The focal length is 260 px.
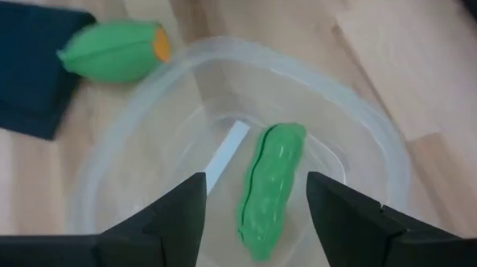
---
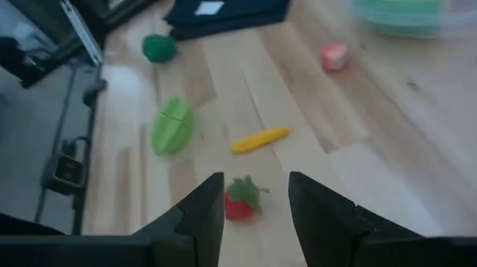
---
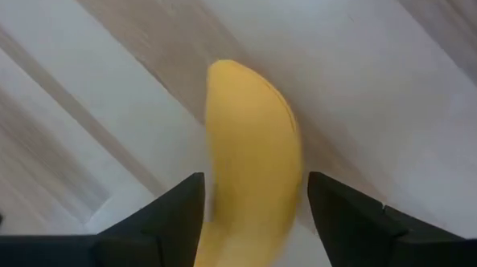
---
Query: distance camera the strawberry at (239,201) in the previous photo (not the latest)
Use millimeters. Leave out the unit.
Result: 233
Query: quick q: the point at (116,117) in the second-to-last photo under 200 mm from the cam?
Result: no
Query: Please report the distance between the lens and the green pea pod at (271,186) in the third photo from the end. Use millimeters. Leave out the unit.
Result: 157
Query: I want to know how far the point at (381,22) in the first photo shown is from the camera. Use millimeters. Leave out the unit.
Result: 224
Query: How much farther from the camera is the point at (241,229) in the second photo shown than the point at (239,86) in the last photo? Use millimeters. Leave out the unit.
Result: 149
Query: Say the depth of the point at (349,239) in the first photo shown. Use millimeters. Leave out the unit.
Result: 75
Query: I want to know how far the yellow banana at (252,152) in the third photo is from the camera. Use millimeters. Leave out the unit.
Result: 100
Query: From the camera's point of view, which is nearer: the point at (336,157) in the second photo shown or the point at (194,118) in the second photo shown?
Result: point at (336,157) in the second photo shown
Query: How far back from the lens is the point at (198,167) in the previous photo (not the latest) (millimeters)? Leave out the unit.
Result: 310
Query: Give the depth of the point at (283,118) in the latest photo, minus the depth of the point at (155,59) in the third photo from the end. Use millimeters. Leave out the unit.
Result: -106
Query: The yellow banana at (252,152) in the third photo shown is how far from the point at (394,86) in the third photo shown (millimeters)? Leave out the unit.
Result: 64
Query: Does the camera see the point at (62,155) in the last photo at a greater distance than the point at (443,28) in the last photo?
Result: yes
